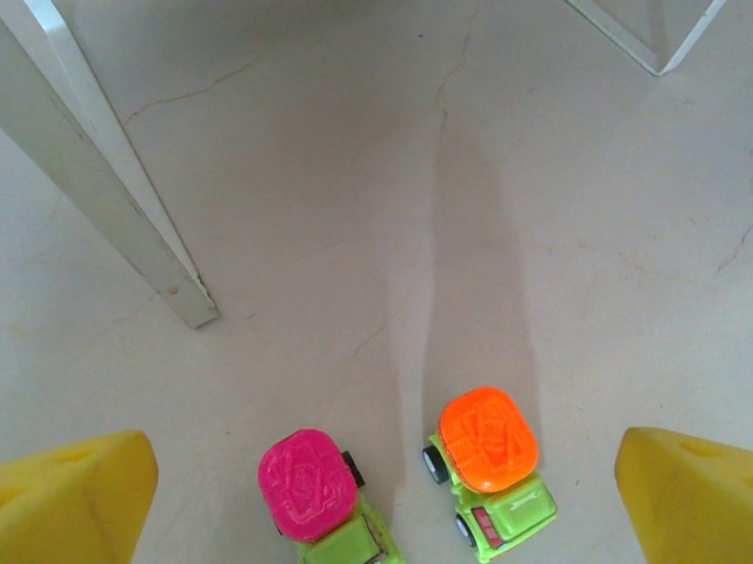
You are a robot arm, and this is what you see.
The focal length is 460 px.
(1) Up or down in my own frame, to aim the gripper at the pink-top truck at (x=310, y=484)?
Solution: Down.
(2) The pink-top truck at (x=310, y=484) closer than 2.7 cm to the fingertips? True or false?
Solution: False.
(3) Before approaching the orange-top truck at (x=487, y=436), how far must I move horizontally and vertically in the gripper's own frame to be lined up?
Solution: 3.1 cm to the right / 3.0 cm down.
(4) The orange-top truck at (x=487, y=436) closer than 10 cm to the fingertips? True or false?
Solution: True.
